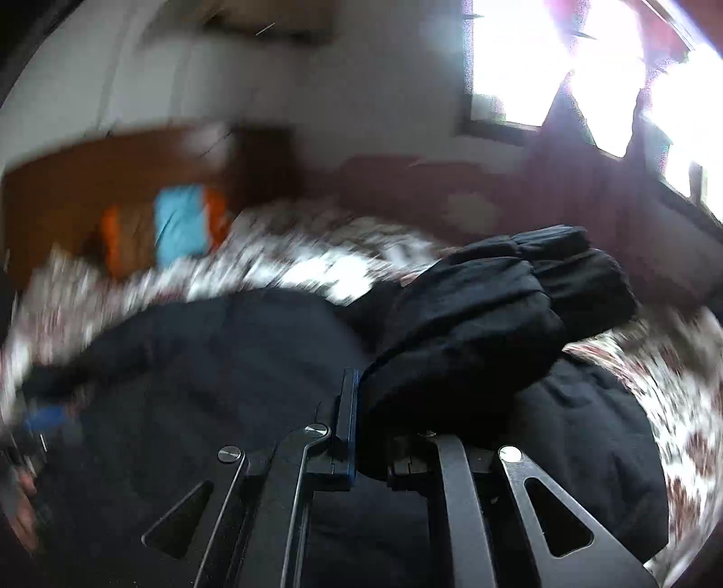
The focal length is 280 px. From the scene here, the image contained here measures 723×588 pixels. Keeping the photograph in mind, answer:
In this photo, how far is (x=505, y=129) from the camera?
0.80m

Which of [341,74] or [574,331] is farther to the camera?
[341,74]

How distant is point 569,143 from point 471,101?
0.42m

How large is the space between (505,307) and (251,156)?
1.37 metres

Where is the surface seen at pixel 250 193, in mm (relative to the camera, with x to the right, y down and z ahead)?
(-539, -531, 1166)

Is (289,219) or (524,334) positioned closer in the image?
(524,334)

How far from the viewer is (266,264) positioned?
0.80m

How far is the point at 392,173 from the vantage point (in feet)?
3.68

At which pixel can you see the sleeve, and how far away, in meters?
[488,308], 0.085 meters

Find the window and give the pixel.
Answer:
(519,54)

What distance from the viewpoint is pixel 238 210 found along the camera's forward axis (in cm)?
113.3

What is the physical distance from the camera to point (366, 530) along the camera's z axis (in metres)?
0.15

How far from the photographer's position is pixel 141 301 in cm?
54.4

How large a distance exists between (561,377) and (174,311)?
19.17 inches

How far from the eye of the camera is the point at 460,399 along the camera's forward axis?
83mm

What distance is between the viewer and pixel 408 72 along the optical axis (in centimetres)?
88.4

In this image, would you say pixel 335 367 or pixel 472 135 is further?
pixel 472 135

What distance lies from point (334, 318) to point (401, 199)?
93.1 cm

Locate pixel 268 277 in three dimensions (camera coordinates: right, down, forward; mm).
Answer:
(-255, -77, 711)
